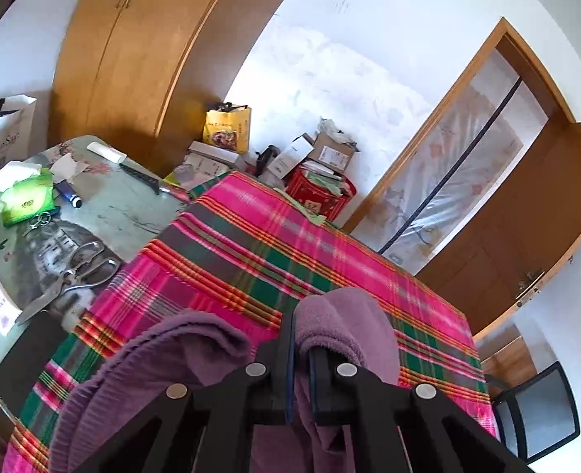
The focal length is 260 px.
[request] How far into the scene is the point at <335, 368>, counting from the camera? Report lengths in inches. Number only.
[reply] 3.1
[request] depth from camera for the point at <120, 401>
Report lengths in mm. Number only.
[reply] 133
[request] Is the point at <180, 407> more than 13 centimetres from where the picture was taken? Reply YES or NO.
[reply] NO
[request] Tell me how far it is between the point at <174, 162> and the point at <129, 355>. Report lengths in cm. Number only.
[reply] 112.3
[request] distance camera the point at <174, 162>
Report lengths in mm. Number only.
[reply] 1087
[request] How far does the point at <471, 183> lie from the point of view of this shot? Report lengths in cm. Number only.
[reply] 143.8
